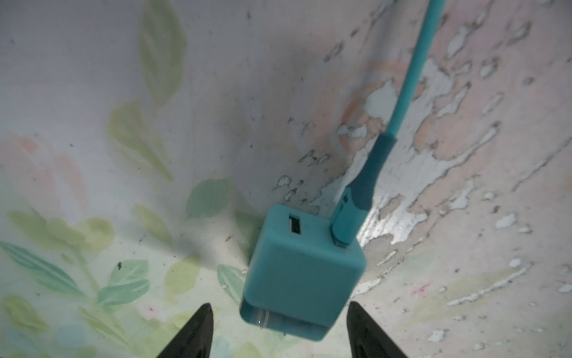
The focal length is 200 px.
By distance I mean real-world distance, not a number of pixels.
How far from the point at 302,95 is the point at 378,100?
1.01 inches

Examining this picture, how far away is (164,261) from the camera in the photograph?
0.351 ft

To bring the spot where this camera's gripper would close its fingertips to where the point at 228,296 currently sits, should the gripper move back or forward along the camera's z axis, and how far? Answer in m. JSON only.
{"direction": "forward", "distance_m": 0.020}

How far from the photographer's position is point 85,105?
75 mm

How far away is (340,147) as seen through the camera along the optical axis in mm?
76

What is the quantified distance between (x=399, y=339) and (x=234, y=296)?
10.4 cm

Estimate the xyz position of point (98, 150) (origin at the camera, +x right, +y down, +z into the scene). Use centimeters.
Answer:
(-7.4, -1.6, 8.2)

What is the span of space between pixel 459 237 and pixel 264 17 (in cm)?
11.2

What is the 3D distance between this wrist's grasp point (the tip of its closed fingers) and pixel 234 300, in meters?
0.04

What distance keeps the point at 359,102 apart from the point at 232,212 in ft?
0.21

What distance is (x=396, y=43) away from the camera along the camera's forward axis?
61mm

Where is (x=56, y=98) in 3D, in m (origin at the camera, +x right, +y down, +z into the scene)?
(-0.083, -0.033, 0.075)

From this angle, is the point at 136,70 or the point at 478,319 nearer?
the point at 136,70

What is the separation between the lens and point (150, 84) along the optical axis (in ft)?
0.23

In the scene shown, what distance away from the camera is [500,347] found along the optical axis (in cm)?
11.9

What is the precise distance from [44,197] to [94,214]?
0.075 ft

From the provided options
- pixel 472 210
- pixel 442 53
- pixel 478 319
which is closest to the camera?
pixel 442 53

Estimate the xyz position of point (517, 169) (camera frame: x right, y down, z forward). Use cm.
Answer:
(8.8, -0.8, 7.5)

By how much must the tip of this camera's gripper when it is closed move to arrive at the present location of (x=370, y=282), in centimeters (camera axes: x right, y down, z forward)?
(4.7, -0.7, 0.8)

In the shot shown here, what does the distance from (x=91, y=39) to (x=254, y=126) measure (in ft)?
0.19

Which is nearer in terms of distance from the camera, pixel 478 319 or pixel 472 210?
pixel 472 210

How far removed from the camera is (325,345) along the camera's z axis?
13.0 cm

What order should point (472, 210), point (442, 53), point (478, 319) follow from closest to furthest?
point (442, 53)
point (472, 210)
point (478, 319)

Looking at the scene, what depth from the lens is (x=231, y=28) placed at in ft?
0.20

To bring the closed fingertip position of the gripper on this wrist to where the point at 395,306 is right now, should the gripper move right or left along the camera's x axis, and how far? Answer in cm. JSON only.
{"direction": "right", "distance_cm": 6.4}

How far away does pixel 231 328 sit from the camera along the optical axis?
12.8 cm

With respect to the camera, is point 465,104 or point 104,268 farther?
point 104,268
